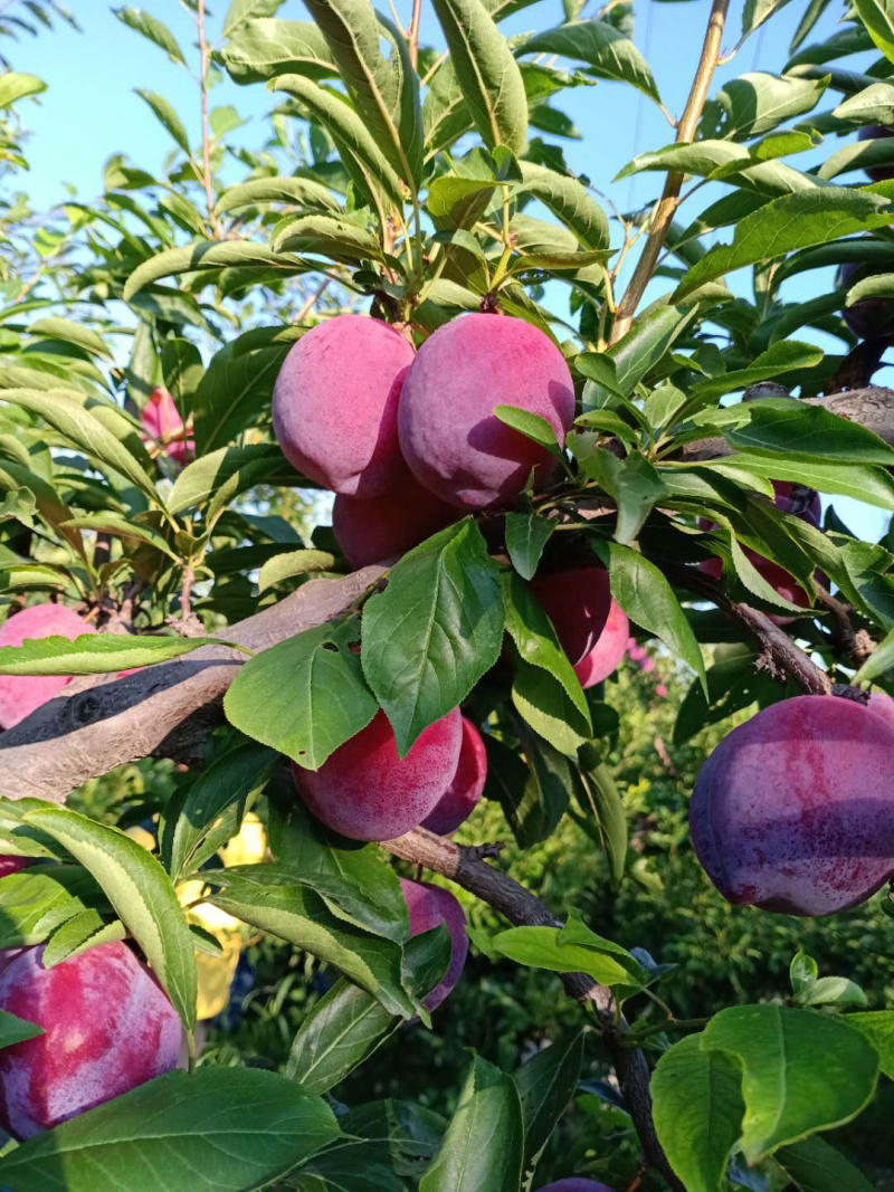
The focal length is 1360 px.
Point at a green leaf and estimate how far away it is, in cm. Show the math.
Pixel: (431, 628)
Endpoints: (398, 752), (469, 518)
Size in pixels = √((469 − 398)² + (752 − 518)²) = 245 px
Physical size ≈ 7.2 cm
Depth = focal length × physical size ÷ size in pixels = 1360 × 7.2 ÷ 245 = 40.0 cm
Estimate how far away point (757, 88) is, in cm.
48.9
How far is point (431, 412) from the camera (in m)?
0.439
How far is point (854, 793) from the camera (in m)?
0.442
